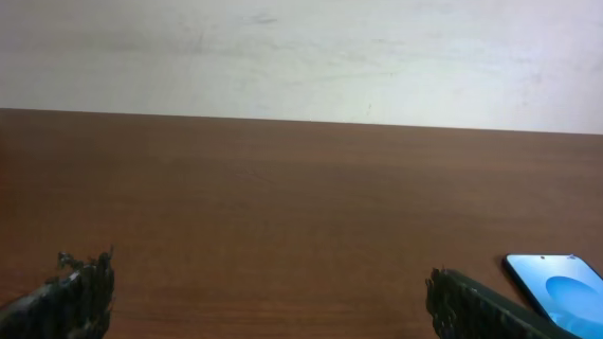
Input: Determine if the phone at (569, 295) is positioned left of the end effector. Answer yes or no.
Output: No
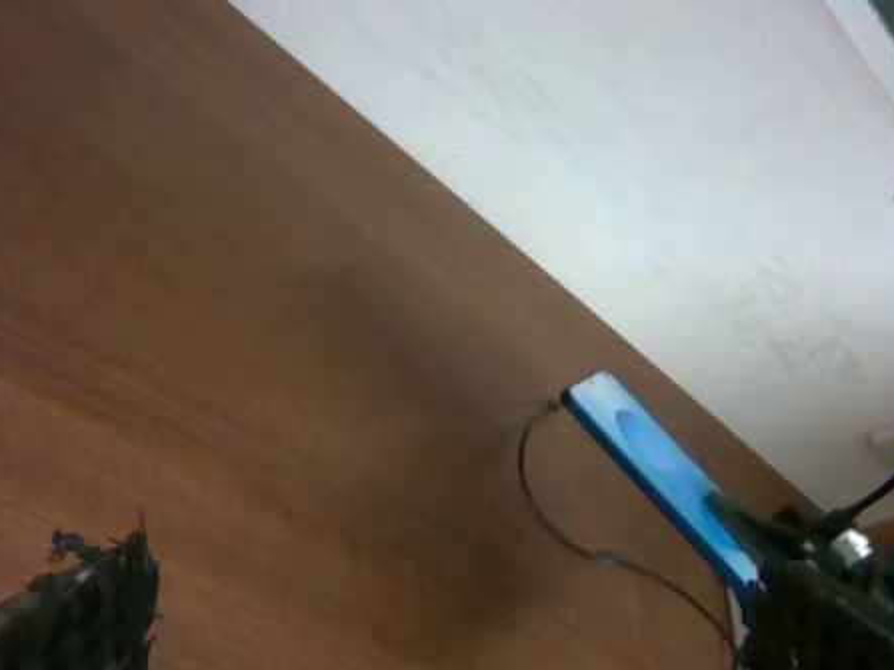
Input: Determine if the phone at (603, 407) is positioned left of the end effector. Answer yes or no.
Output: No
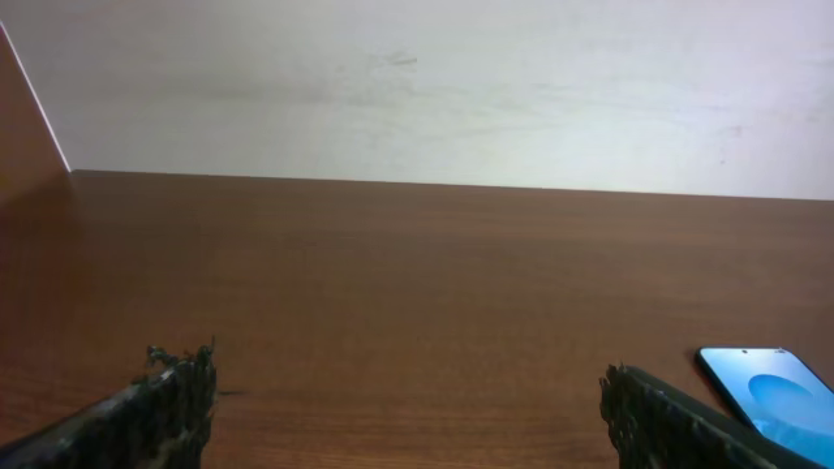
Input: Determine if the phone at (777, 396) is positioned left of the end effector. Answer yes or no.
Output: No
